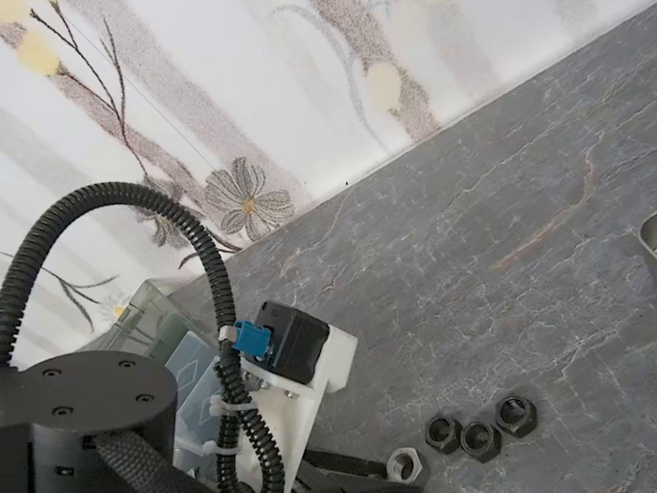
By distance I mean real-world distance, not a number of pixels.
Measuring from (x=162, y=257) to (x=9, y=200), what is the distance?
0.188 meters

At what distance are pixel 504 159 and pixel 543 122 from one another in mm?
40

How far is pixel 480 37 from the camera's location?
0.492 m

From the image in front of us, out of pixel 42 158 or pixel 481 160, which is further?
pixel 42 158

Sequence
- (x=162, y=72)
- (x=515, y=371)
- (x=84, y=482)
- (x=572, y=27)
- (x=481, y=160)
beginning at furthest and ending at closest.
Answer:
(x=162, y=72)
(x=572, y=27)
(x=481, y=160)
(x=515, y=371)
(x=84, y=482)

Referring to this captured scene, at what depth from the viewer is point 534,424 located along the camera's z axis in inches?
11.38

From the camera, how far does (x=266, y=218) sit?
636 mm

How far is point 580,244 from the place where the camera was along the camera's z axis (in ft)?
1.125

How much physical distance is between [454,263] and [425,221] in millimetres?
60

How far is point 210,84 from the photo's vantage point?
53.4 cm

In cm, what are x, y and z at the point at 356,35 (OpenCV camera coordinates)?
(2.7, -17.9, 49.8)

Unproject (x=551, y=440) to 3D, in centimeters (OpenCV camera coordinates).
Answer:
(12.6, 10.3, 28.2)

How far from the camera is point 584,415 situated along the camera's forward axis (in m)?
0.279

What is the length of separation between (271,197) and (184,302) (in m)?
0.165

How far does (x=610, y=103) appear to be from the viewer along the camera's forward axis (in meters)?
0.398

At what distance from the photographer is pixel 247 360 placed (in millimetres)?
247

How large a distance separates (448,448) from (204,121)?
1.322 feet

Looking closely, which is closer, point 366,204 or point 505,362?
point 505,362

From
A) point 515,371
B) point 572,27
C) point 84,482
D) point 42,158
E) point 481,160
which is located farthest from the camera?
point 42,158

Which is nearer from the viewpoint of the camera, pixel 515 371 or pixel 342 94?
pixel 515 371

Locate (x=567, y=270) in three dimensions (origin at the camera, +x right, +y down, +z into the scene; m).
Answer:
(0.156, 0.016, 0.337)

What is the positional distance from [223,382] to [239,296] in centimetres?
34.1

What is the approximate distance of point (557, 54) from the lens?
1.615ft
